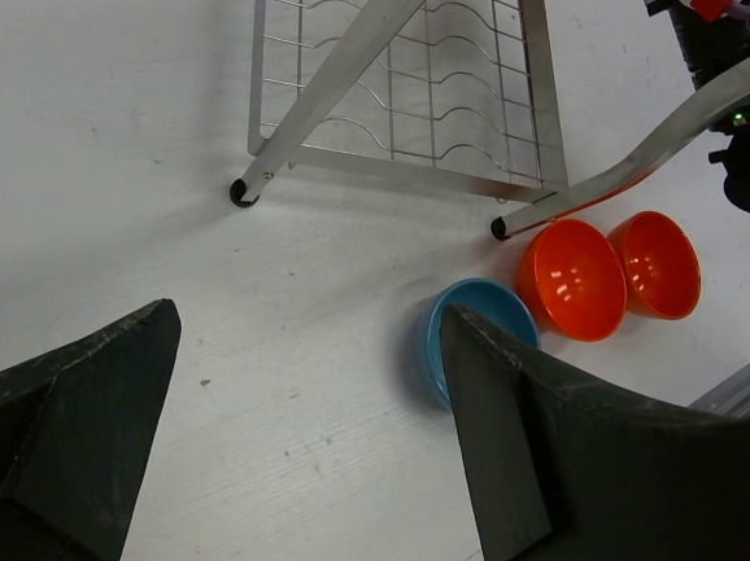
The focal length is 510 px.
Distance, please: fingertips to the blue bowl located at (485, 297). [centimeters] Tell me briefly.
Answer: Estimated at 32.7 cm.
